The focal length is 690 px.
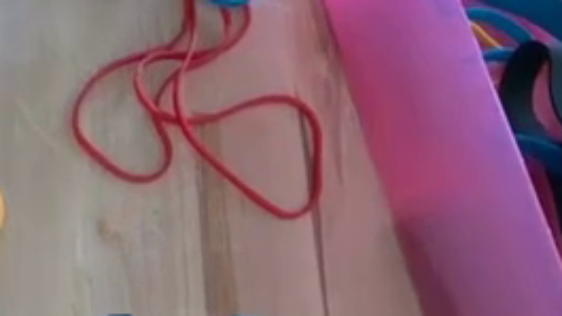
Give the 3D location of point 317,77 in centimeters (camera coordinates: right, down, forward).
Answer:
(1.3, -3.1, 28.8)

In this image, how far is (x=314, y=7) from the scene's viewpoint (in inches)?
11.95

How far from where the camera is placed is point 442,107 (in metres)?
0.250

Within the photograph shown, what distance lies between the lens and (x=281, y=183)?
0.852 ft

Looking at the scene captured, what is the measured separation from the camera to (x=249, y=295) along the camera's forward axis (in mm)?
235

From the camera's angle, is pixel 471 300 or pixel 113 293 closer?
pixel 113 293

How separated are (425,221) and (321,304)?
0.050m

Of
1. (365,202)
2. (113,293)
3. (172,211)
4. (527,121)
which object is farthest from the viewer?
(527,121)

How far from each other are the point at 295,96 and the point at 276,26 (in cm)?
3.2

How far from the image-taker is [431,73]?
25.2 centimetres

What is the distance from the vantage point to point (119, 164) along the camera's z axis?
9.19 inches

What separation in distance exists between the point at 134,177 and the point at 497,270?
0.121m

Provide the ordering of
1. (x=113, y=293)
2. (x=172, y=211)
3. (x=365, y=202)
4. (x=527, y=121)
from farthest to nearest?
(x=527, y=121) → (x=365, y=202) → (x=172, y=211) → (x=113, y=293)

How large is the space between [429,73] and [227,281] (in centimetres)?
9.8

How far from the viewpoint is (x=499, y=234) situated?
0.234 metres

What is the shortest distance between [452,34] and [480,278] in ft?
0.261

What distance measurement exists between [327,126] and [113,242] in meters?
0.101

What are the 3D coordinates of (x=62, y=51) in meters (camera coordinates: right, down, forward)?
(-0.078, -0.038, 0.242)

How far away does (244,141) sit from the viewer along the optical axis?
10.25 inches

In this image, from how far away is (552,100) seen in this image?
0.954ft

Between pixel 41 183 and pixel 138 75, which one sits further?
pixel 138 75

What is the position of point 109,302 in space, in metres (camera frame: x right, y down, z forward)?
(-0.054, 0.046, 0.212)
